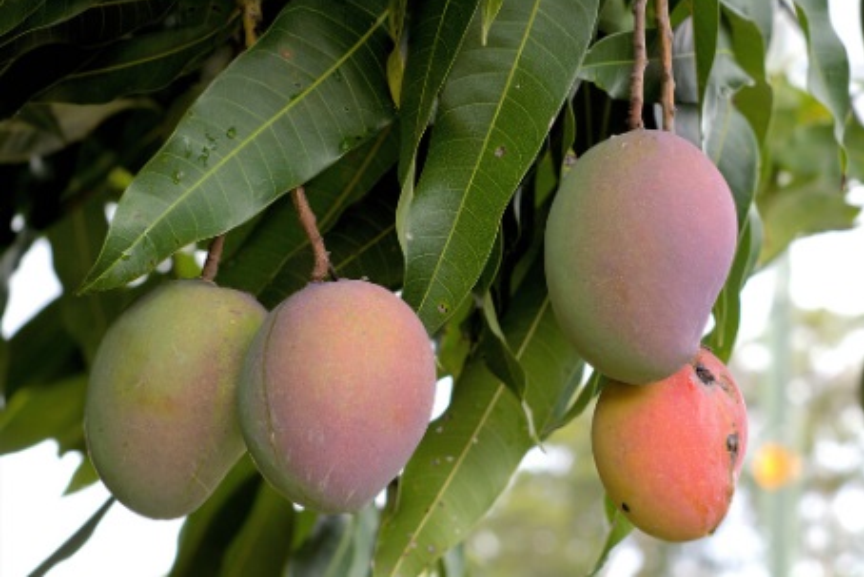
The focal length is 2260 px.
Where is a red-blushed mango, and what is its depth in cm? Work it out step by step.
Pixel: (638, 252)
Opposite edges: (625, 381), (653, 130)
Size in the image = √((653 − 625)² + (381 − 130)²) = 253 px
True size ≈ 10.5 cm
Depth = focal length × true size ÷ size in the image = 2260 × 10.5 ÷ 253 = 93.8 cm
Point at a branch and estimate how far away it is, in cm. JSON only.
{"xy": [667, 58], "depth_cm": 101.6}
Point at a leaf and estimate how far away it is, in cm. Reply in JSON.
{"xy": [488, 141], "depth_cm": 99.3}
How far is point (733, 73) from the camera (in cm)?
113.0
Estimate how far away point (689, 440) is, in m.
0.982
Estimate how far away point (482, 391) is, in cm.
115.9
